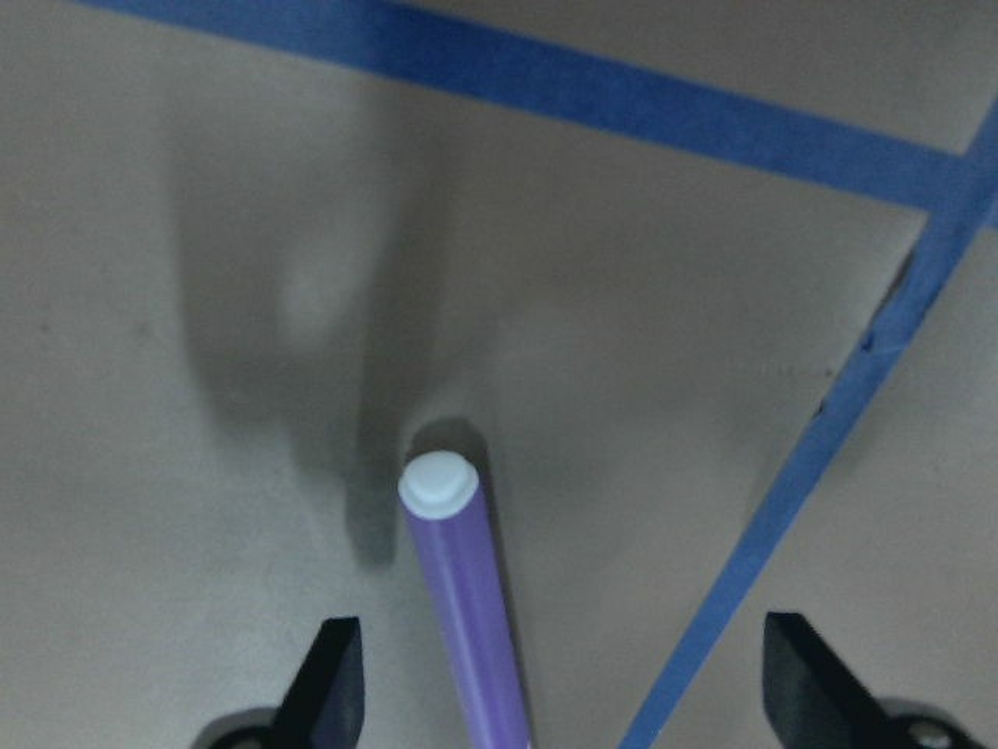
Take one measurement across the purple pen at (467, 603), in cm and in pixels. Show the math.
Physical size ≈ 1.4 cm
Endpoints: (437, 612), (501, 593)
Size in the image = √((501 - 437)² + (612 - 593)²) = 67 px
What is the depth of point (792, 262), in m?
0.128
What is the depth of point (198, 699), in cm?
17.9
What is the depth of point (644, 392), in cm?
14.1
